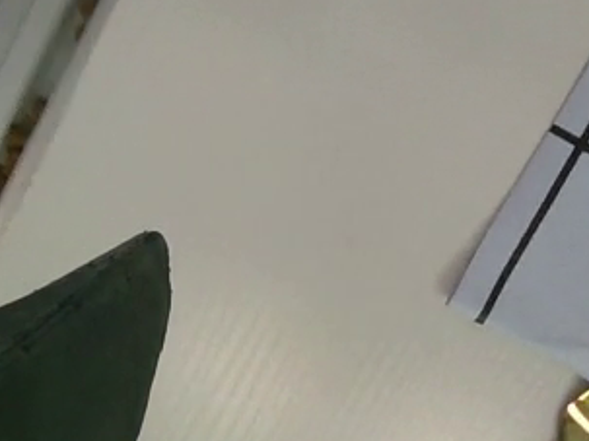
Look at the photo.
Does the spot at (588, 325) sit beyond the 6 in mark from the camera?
yes
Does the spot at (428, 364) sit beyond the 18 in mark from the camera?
no
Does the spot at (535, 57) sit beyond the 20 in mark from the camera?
no
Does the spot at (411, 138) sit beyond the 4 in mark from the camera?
yes
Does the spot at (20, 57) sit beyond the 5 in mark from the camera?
yes
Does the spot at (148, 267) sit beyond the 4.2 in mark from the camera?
yes
